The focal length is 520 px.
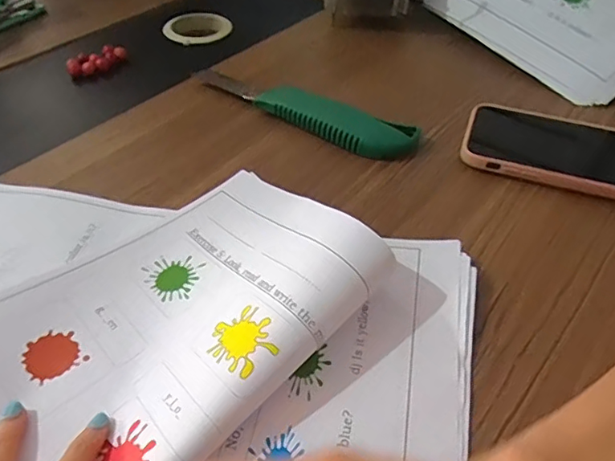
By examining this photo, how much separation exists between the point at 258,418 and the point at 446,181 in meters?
0.215

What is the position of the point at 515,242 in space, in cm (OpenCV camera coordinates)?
(13.3, 0.7, 33.4)

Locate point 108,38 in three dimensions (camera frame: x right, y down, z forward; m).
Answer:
(-0.210, -0.202, 0.550)

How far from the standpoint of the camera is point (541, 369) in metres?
0.271

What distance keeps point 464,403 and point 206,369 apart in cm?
12.5

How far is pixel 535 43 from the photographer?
483 mm

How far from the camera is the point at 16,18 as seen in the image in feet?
1.823

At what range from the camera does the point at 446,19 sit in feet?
1.748

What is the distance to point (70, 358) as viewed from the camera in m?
0.267

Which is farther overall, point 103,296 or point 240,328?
point 103,296

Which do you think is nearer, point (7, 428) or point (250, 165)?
point (7, 428)

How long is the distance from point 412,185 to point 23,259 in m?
0.253

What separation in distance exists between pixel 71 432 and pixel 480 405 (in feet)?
0.636

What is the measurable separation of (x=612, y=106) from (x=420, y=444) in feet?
1.159

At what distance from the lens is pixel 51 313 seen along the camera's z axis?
281 millimetres

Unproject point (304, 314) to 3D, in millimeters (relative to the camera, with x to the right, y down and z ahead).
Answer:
(-1, 40, 251)

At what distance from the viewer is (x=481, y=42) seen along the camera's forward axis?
50.9 cm

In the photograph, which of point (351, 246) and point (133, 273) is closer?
point (351, 246)

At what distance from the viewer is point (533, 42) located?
0.484 metres

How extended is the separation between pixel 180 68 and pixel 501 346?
0.471 metres

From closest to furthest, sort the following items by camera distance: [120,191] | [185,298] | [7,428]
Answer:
[7,428] < [185,298] < [120,191]

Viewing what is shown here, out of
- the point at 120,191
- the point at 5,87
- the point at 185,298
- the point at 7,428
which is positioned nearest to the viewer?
the point at 7,428

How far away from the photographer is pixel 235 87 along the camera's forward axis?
44.6cm
